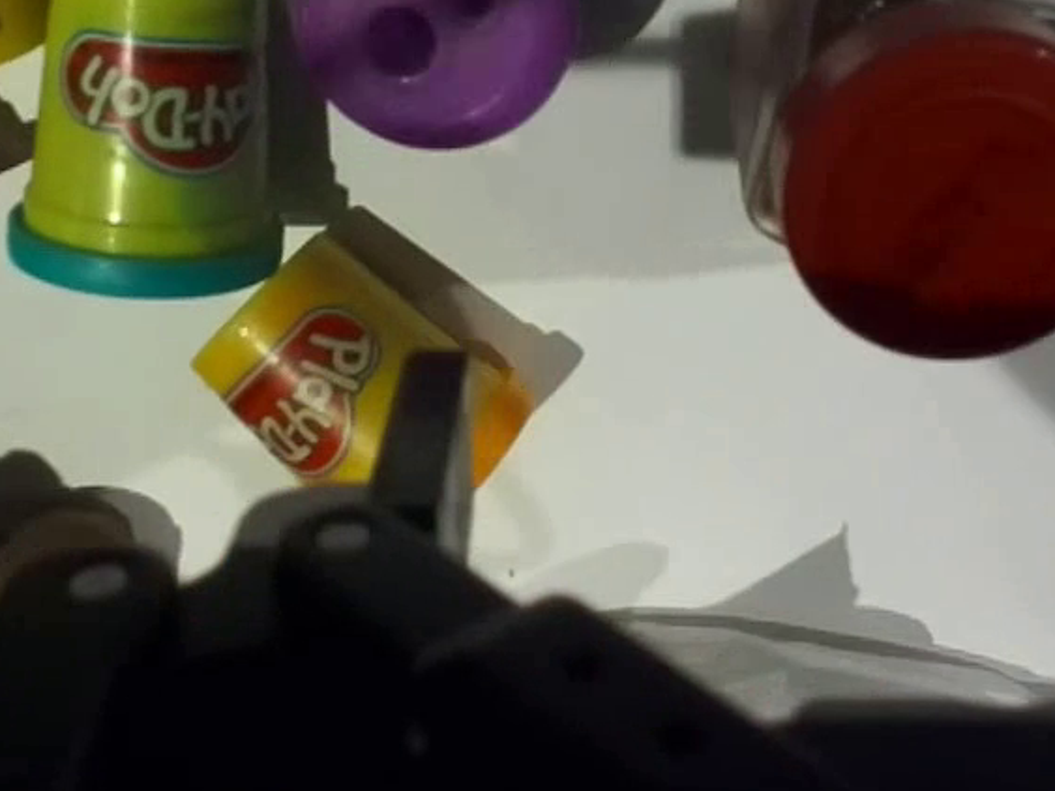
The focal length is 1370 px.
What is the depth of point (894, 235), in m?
0.164
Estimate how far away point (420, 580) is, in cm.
10.9
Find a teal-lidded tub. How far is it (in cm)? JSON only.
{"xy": [150, 130], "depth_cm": 24.0}
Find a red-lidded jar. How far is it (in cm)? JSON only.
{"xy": [965, 186], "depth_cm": 16.1}
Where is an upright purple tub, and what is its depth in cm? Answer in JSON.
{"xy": [443, 6], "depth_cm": 21.2}
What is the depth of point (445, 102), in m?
0.218
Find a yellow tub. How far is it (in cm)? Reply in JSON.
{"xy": [310, 372], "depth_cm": 26.1}
